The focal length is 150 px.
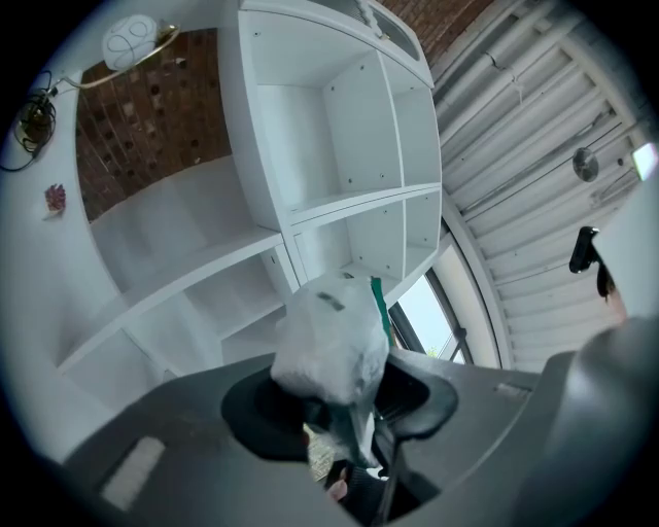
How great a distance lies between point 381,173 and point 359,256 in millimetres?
310

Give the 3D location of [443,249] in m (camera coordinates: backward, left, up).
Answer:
(-1.043, -0.846, 0.125)

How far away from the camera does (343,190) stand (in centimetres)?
50.0

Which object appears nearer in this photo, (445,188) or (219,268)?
(219,268)

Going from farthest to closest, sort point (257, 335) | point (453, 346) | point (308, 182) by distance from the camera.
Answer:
point (453, 346) → point (308, 182) → point (257, 335)

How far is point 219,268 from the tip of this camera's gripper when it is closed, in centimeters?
16.8

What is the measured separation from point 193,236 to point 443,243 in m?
1.449

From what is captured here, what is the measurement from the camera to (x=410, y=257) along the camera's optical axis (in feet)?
1.922

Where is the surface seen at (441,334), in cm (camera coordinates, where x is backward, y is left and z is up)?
(-125.8, -105.0, -66.4)

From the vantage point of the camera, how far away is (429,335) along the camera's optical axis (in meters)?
1.201

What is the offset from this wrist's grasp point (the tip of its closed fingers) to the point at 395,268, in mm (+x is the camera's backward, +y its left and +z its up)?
(-362, -191, 46)

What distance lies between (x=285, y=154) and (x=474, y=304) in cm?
172.6

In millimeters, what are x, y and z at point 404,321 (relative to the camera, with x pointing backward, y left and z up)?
(-1009, -503, -396)

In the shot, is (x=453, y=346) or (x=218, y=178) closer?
(x=218, y=178)

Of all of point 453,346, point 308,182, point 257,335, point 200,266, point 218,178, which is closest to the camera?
point 200,266

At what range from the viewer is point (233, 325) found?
40.2 centimetres

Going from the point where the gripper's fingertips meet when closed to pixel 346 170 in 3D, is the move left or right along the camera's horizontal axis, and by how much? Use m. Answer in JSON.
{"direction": "right", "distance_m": 0.035}

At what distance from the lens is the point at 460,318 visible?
1262 mm

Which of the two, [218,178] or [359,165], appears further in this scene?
[359,165]

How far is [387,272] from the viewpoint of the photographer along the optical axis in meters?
0.508

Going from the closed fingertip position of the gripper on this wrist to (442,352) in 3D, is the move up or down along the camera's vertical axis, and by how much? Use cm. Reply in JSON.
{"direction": "down", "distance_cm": 76.8}

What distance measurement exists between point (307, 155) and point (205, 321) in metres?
0.568

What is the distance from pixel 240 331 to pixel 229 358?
9.0 cm

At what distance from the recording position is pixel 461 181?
3.436 ft

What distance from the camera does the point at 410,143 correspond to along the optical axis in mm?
489

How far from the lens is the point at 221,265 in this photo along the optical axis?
0.555ft

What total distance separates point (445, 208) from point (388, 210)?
44.56 inches
